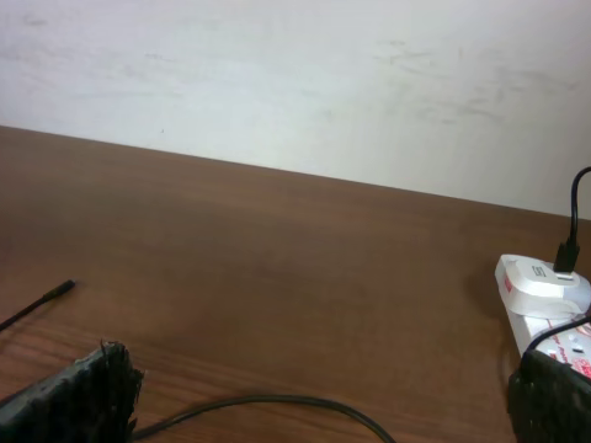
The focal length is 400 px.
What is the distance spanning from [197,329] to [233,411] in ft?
0.278

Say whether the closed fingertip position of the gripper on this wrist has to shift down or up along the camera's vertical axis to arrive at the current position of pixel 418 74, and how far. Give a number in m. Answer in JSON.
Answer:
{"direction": "up", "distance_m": 0.236}

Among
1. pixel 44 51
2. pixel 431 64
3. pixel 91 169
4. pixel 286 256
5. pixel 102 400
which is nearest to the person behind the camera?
pixel 102 400

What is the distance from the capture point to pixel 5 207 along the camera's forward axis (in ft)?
1.609

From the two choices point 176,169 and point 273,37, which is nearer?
point 273,37

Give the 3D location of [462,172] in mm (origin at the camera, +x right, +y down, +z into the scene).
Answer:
(252, -73, 584)

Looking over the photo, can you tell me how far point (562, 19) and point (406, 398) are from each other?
0.488 m

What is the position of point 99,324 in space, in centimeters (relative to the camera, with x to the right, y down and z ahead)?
(-15.9, 8.4, 33.7)

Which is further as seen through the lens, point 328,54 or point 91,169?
point 91,169

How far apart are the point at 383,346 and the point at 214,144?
1.458 ft

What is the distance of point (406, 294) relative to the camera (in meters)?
0.394

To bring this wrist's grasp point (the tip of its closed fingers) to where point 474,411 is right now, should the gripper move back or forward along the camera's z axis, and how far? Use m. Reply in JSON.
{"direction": "forward", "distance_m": 0.187}

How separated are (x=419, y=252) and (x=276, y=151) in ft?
0.941

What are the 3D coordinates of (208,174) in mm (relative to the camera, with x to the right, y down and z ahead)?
(-129, -71, 615)

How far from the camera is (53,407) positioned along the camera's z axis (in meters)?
0.071

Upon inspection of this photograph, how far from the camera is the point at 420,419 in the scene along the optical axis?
275 mm

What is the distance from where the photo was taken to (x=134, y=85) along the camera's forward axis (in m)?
0.637

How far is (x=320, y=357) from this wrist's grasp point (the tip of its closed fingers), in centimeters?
23.6

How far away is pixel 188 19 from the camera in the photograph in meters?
0.571

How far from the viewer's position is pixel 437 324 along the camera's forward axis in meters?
0.360

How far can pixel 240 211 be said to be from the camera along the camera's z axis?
522 mm

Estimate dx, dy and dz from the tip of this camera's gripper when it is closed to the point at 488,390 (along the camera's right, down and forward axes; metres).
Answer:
(0.142, 0.097, 0.203)

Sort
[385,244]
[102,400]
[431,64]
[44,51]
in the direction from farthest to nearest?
[44,51] > [431,64] > [385,244] > [102,400]

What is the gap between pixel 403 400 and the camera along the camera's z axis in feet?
0.944

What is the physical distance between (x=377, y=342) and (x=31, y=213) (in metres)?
0.414

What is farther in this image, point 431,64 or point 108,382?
point 431,64

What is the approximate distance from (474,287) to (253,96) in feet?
1.340
